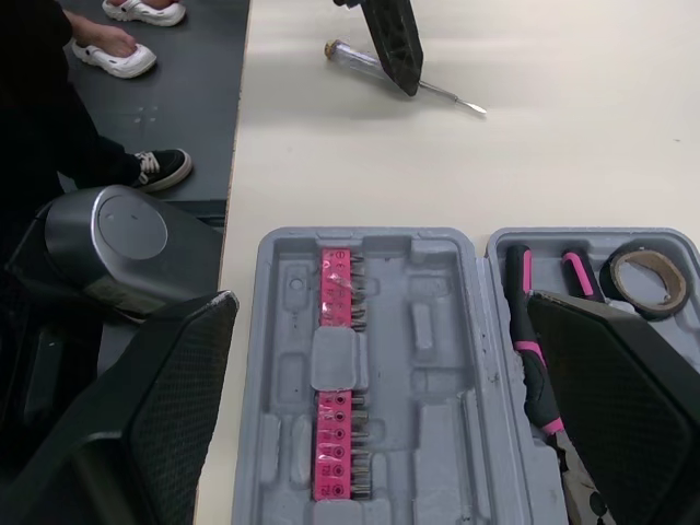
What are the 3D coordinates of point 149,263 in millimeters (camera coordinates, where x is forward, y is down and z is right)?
(332, -2, -160)

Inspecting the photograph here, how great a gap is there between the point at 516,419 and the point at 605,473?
0.134 metres

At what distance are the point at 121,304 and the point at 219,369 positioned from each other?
296 millimetres

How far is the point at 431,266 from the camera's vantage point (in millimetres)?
239

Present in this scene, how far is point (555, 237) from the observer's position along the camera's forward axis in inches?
9.48

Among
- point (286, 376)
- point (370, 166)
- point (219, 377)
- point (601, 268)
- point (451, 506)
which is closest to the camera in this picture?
point (219, 377)

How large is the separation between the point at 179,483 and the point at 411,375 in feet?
0.514

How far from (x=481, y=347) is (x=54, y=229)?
31.3cm

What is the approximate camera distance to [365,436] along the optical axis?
0.198 meters

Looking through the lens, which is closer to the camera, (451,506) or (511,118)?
(451,506)

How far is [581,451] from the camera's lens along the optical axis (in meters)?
0.080

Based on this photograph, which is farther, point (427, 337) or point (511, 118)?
point (511, 118)

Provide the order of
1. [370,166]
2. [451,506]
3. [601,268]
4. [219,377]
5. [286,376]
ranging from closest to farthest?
[219,377] → [451,506] → [286,376] → [601,268] → [370,166]

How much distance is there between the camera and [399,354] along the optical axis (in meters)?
0.218

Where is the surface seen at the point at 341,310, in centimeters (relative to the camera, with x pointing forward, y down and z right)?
(22.2, 2.3, -0.6)

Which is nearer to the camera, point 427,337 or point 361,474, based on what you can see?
point 361,474

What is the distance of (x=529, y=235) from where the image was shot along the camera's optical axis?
242 millimetres

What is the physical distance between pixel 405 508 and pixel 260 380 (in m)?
0.087

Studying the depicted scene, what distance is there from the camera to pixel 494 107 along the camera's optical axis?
12.17 inches

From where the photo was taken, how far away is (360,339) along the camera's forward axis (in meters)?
0.215

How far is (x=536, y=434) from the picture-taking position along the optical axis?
203 millimetres

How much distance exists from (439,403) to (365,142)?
17.6 cm

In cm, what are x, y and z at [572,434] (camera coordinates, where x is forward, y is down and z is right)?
(8.3, 3.3, 4.3)
